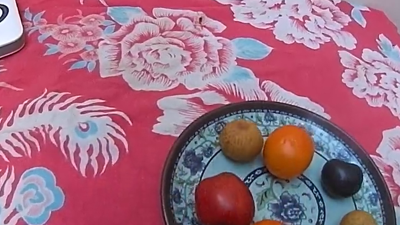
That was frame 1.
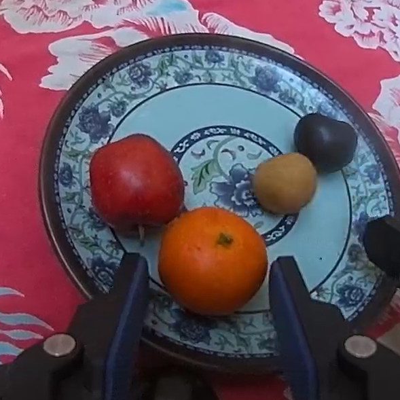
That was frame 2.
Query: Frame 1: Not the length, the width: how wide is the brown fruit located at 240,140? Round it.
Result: 1 in
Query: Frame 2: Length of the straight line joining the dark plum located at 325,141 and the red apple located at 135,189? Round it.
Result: 3 in
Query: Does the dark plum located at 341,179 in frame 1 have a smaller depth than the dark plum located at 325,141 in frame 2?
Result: no
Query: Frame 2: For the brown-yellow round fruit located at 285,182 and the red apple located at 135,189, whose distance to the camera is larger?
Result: the brown-yellow round fruit
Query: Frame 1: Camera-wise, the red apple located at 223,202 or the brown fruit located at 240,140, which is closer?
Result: the red apple
